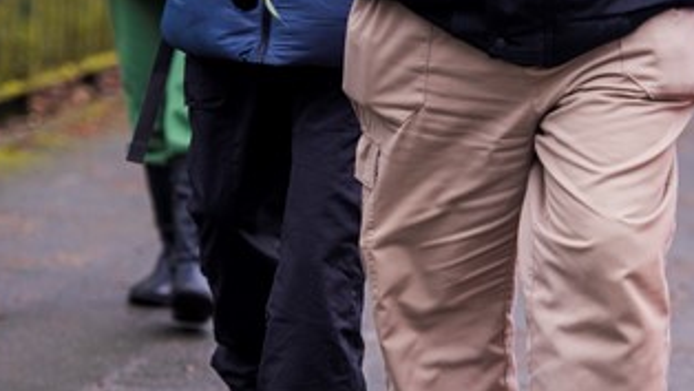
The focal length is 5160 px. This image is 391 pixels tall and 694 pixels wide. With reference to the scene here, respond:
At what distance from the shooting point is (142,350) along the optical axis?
13106 millimetres

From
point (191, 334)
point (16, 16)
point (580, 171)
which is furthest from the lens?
point (16, 16)

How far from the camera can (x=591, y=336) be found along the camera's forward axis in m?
8.11

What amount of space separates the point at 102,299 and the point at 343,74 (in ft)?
18.1

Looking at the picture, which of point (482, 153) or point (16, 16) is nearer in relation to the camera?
point (482, 153)

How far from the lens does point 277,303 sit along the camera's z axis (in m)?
9.53

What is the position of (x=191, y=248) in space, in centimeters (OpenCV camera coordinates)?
(-41, 14, 1351)

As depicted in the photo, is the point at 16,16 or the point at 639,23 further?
the point at 16,16

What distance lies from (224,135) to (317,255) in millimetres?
406

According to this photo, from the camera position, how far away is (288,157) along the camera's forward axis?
391 inches

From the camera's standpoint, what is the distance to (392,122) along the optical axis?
8.41 meters

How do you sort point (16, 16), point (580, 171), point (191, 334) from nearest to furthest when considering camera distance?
point (580, 171), point (191, 334), point (16, 16)

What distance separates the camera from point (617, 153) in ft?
26.5

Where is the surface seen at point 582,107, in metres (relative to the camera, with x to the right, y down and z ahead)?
(0.37, -0.14, 8.12)

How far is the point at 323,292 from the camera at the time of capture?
947 centimetres

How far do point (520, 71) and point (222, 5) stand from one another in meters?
1.30

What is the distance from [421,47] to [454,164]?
20cm

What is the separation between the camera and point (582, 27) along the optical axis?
26.2 feet

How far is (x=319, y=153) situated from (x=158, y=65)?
1.08 metres

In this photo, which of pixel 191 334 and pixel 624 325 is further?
pixel 191 334

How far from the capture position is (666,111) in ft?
26.9

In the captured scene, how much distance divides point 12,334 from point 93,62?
28.1ft

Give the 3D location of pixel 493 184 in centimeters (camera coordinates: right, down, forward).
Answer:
(24, -2, 837)
